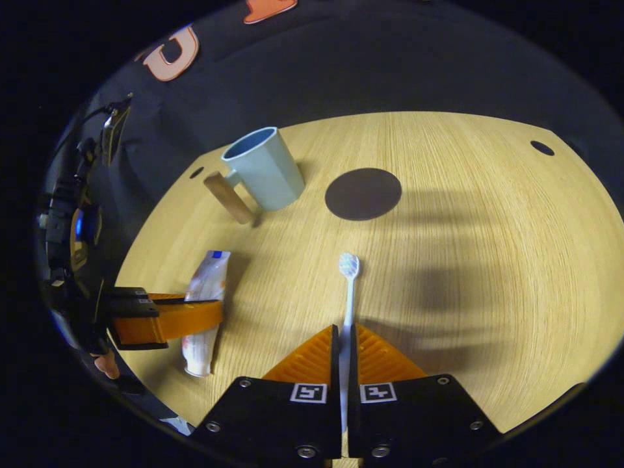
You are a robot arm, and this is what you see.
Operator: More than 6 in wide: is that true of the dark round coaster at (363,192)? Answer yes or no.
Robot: No.
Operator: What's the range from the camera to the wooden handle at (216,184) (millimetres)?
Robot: 172 mm.
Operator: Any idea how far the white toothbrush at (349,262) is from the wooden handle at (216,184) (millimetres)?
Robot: 155 mm.
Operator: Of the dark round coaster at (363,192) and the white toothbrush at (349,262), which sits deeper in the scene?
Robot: The dark round coaster.
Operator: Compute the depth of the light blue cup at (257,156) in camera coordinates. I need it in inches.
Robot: 7.2 in.
